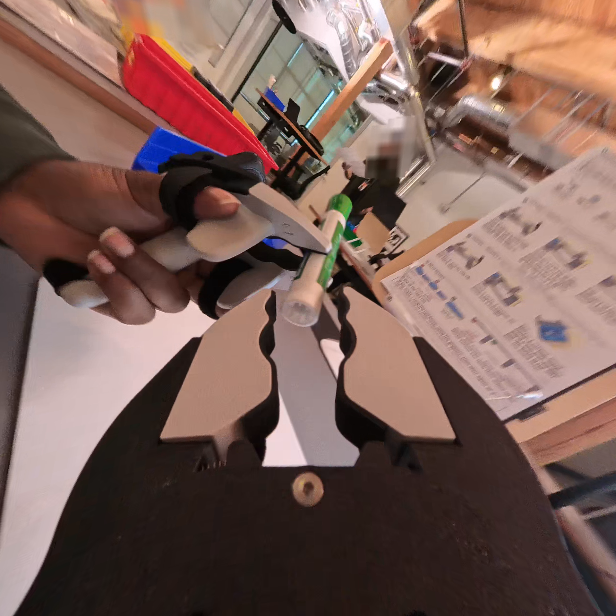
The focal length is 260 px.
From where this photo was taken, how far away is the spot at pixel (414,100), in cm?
374.1
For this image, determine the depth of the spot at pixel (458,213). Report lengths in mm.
4489
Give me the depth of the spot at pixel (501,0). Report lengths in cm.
280.7
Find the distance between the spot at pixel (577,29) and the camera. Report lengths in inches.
94.1
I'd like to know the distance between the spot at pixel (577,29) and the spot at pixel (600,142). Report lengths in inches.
43.7
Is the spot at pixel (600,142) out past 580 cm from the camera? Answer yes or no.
No
